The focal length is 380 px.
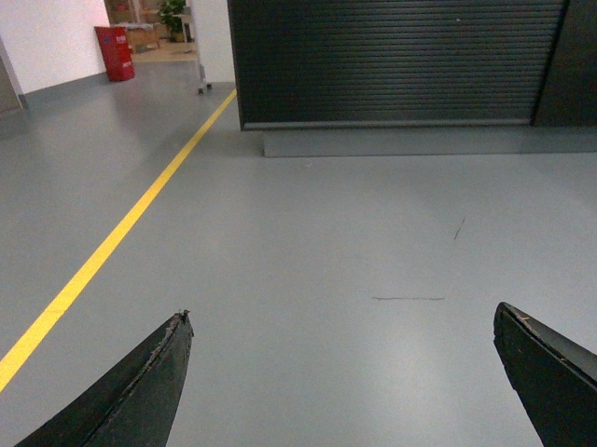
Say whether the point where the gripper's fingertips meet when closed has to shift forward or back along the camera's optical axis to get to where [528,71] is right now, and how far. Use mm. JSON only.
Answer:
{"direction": "forward", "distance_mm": 1477}

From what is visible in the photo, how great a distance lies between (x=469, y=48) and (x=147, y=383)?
5.908 feet

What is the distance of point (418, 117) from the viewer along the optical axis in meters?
1.668

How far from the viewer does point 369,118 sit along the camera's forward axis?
5.487ft

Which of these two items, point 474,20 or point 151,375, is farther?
point 474,20

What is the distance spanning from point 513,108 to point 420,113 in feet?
1.355

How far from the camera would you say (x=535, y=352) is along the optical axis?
82 millimetres

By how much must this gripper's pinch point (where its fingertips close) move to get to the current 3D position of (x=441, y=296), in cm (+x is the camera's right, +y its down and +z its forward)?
(33.4, 14.6, 85.4)

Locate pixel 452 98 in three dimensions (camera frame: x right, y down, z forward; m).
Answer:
(0.635, -0.580, 1.630)

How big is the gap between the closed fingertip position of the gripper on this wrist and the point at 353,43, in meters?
1.646

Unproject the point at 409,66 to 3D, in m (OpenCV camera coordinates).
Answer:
(0.427, -0.692, 1.570)

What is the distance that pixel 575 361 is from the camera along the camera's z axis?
74 millimetres

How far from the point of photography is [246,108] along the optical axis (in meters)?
1.662

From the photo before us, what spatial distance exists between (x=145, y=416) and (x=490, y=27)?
6.009 ft

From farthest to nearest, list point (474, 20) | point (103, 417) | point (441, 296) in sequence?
point (474, 20) → point (441, 296) → point (103, 417)

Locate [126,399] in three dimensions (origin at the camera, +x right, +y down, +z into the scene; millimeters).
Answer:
(-34, 32, 70)

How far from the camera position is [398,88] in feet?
5.281

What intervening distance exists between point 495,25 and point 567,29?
0.928 feet

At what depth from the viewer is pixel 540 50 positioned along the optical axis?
153.9cm

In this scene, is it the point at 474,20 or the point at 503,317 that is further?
the point at 474,20

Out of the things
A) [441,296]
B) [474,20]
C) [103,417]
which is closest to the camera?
[103,417]

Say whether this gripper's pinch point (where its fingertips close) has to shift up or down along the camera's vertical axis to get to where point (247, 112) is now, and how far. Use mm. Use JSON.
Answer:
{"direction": "up", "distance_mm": 554}

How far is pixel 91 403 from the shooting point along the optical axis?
0.068 meters

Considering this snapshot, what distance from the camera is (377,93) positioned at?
1623 millimetres

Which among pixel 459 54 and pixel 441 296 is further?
pixel 459 54

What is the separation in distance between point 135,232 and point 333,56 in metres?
1.046

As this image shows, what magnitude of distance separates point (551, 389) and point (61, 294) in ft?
3.769
